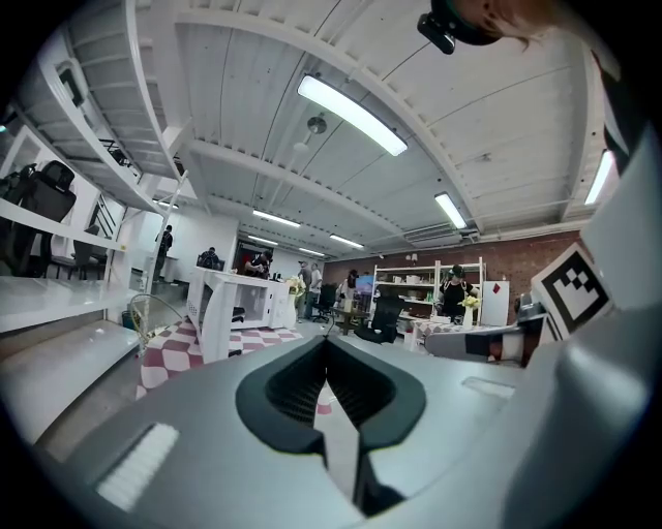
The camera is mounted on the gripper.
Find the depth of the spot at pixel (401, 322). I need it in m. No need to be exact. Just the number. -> 3.6
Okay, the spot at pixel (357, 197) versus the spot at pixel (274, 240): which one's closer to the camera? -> spot at pixel (357, 197)
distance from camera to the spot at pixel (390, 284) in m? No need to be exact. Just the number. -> 4.2
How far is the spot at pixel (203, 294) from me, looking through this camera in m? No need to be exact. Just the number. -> 0.5
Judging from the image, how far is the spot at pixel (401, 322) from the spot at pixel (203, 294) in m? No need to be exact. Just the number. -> 4.2
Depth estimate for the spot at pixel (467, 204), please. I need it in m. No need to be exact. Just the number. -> 2.1
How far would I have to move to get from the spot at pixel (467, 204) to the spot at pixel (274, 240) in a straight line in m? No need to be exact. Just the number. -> 4.8
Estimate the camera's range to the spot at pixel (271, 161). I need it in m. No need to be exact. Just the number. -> 2.3
